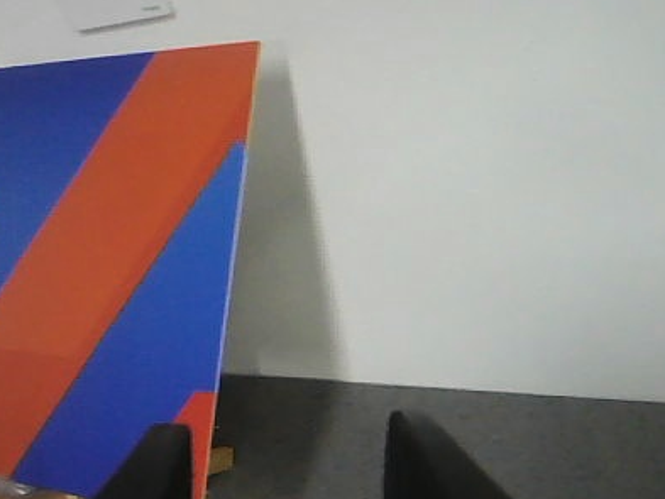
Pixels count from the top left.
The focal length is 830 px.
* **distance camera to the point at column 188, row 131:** 21.5 inches
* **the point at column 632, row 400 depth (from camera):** 26.5 inches
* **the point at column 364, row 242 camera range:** 25.9 inches
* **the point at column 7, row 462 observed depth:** 21.2 inches
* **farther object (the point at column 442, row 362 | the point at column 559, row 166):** the point at column 442, row 362
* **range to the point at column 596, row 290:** 24.1 inches
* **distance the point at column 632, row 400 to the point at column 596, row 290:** 4.6 inches
